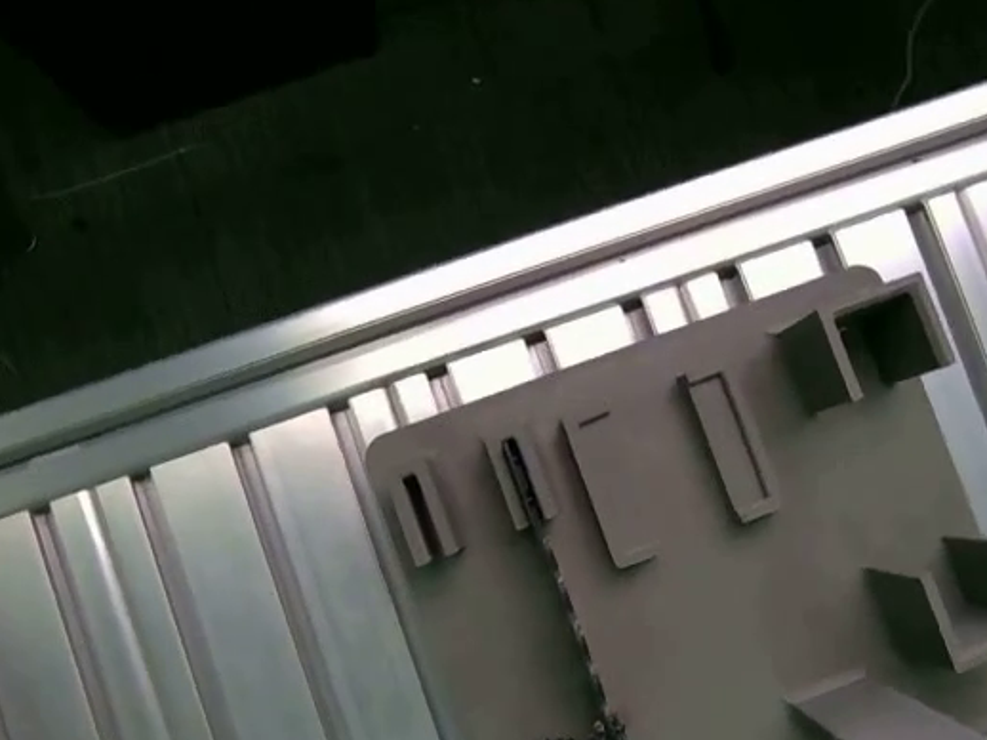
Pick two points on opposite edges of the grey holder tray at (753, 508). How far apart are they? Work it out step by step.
True size ≈ 20.6 cm
Edge pixels: (456, 720), (976, 533)
Apparent size = √((976 - 456)² + (720 - 533)²) = 553 px
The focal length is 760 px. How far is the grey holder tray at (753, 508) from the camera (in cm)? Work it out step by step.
Distance from the camera = focal length × true size / apparent size = 760 × 20.6 / 553 = 28.3 cm
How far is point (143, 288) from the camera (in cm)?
112.0
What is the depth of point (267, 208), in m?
1.127
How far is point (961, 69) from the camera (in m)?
1.173
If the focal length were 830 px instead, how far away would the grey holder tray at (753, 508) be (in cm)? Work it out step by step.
Distance from the camera = focal length × true size / apparent size = 830 × 20.6 / 553 = 30.9 cm
